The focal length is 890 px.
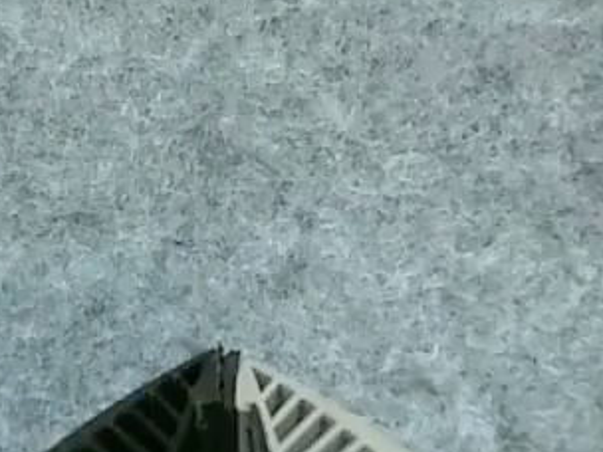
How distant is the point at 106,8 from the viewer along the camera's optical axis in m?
0.134

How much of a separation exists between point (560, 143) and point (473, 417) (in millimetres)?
41

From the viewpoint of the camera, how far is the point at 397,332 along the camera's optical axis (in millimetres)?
128

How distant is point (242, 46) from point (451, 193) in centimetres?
3.7

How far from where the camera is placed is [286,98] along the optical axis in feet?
0.432

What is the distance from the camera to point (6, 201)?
13.1 cm

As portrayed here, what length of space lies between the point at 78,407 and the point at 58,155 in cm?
3.7

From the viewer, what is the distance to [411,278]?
0.129 metres

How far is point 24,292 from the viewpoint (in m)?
0.130

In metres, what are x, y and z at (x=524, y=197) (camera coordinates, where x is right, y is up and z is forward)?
(0.032, 0.004, 0.129)

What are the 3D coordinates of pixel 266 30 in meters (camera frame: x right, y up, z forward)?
(-0.005, 0.029, 0.133)

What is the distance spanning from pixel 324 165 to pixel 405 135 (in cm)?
1.3

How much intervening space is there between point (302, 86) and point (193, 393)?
4.8 centimetres

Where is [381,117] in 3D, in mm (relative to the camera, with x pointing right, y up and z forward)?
(12, 16, 131)

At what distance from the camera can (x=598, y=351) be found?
127 mm

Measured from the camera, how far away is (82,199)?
0.430 ft

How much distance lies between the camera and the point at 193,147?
0.431ft
